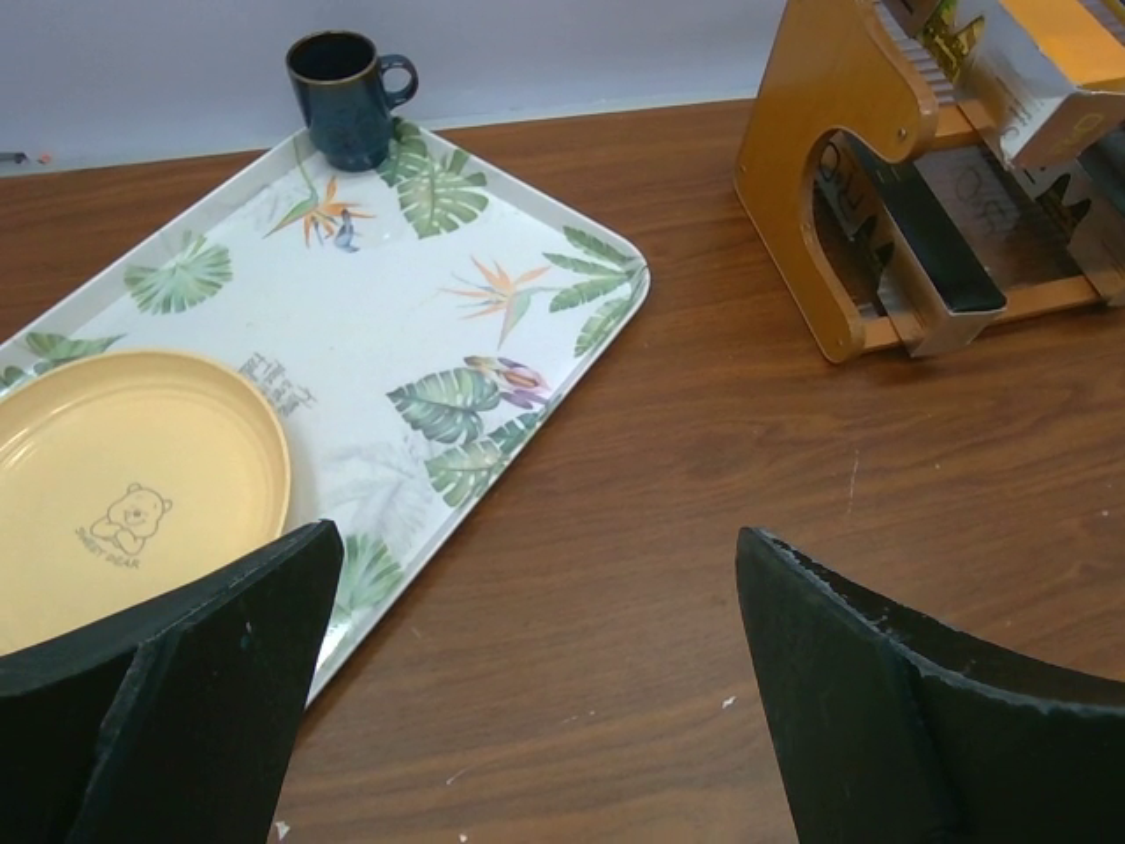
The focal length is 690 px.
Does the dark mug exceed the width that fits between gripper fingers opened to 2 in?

yes

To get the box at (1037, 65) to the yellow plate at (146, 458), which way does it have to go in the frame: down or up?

down

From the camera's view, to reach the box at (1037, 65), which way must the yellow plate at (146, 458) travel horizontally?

right

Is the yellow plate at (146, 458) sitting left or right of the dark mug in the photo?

left

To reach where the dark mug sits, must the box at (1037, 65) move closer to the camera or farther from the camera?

farther

